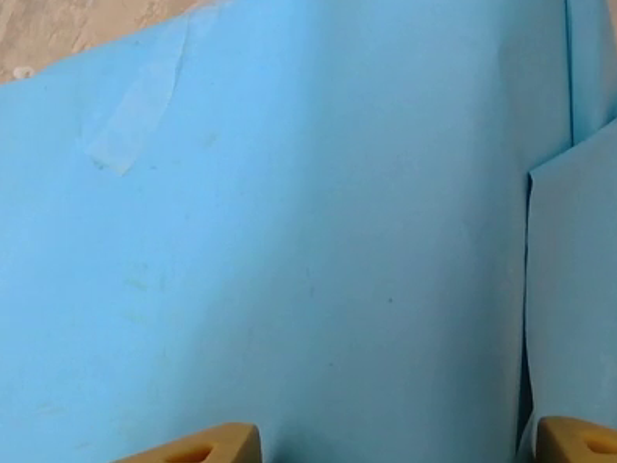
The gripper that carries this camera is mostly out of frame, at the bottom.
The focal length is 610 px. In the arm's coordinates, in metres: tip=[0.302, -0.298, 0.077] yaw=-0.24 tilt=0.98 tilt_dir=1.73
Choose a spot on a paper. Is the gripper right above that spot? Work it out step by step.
Paper: at (288, 199)
Where the gripper would land: (395, 446)
Gap right in the image ≈ -0.016 m
Gap up in the image ≈ 0.041 m
Image right, in the arm's axes = (cos(yaw), sin(yaw)) = (cos(-0.24), sin(-0.24)) = (0.971, -0.238)
Image up, in the arm's axes = (-sin(yaw), cos(yaw)) = (0.238, 0.971)
Move = gap right × image right + gap up × image up = -0.016 × (0.971, -0.238) + 0.041 × (0.238, 0.971) = (-0.006, 0.044) m
Target = tip + move = (0.302, -0.298) + (-0.006, 0.044) = (0.296, -0.254) m
Distance to move = √((-0.006)² + 0.044²) = 0.044 m
Lined up (within 0.02 m)? 0.044 ≥ 0.02, so no
